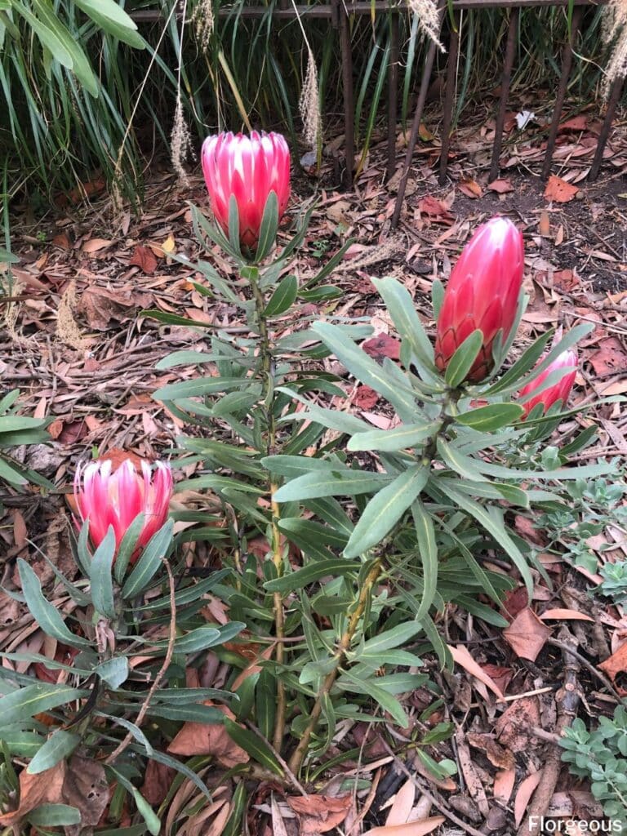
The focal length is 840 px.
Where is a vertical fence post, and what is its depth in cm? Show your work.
Position in the image: (415, 126)
Edges: (393, 228), (441, 8)
Size in pixels = √((441 - 393)² + (228 - 8)²) = 225 px
True size ≈ 36.7 cm
Depth = focal length · true size / size in pixels = 840 · 36.7 / 225 = 137.0 cm
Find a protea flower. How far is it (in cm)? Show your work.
Position in the image: (481, 294)
Edges: (467, 378), (506, 219)
Size in pixels = √((506 - 467)² + (378 - 219)²) = 164 px
True size ≈ 11.3 cm
Depth = focal length · true size / size in pixels = 840 · 11.3 / 164 = 57.9 cm
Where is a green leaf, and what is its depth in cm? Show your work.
Position in the image: (425, 556)
Edges: (419, 499), (428, 612)
Size in pixels = √((428 - 419)² + (612 - 499)²) = 113 px
True size ≈ 8.8 cm
Depth = focal length · true size / size in pixels = 840 · 8.8 / 113 = 65.4 cm
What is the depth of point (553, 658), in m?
0.933
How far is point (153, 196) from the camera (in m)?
1.633
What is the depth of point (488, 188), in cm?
154.7
